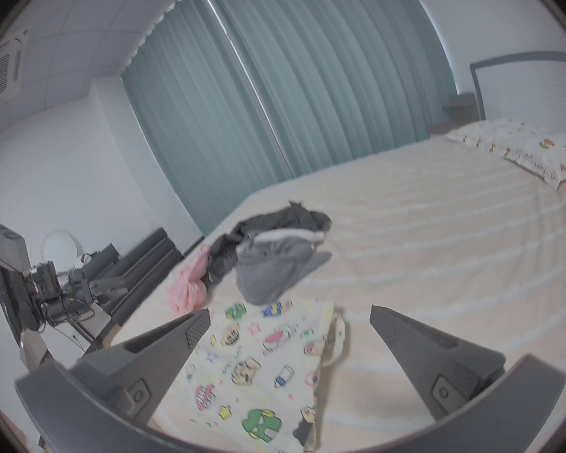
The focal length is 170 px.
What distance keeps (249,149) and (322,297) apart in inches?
62.38

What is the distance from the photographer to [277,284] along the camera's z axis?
14.31 inches

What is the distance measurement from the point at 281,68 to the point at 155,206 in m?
2.11

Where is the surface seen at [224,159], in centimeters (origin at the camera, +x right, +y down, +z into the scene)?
(-61.5, -71.0, 169.2)

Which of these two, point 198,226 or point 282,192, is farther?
point 198,226

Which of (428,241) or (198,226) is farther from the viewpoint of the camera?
(198,226)

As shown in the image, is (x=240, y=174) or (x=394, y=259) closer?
(x=394, y=259)

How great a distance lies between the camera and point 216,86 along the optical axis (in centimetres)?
129.8

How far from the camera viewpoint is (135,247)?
1.62 metres

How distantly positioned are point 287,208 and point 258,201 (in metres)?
0.76

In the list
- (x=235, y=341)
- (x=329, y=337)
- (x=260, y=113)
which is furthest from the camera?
(x=260, y=113)

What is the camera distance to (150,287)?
1625mm

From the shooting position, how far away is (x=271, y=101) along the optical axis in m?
1.29

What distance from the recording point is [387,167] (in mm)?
736

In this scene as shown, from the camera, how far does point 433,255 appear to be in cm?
26.2

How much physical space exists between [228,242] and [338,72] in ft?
4.80

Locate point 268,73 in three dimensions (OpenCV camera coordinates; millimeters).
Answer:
(-126, -1290, 1143)

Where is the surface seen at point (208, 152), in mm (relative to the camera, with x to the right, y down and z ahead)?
(-814, -803, 1702)

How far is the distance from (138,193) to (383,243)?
2.52 m

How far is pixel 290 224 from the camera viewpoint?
492 mm

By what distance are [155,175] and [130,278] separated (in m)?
1.34

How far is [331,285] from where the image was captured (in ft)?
1.09

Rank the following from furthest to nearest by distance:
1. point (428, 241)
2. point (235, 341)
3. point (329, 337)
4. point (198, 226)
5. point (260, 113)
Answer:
point (198, 226), point (260, 113), point (428, 241), point (235, 341), point (329, 337)
